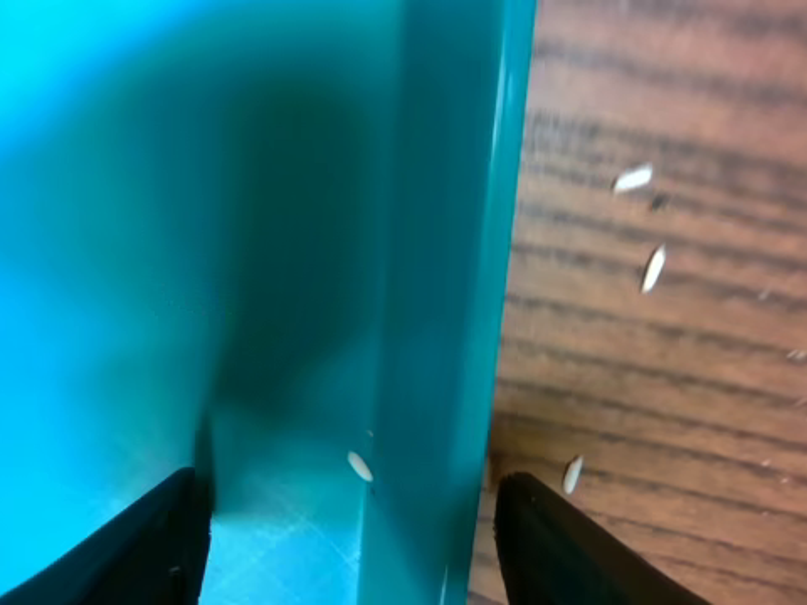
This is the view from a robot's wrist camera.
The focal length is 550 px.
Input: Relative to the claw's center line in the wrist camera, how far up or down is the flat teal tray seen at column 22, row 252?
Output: Up 39 mm.
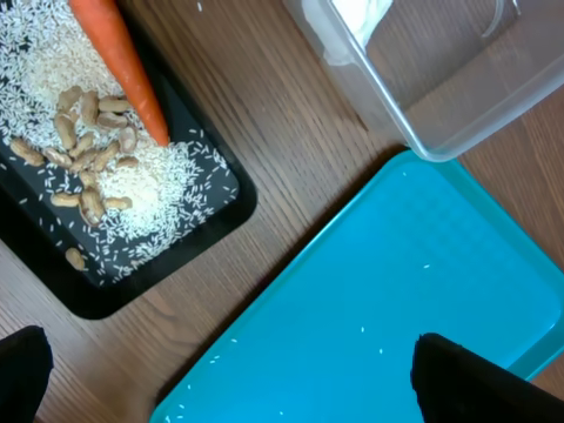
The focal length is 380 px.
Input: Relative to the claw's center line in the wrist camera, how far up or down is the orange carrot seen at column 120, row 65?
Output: Up 46 mm.
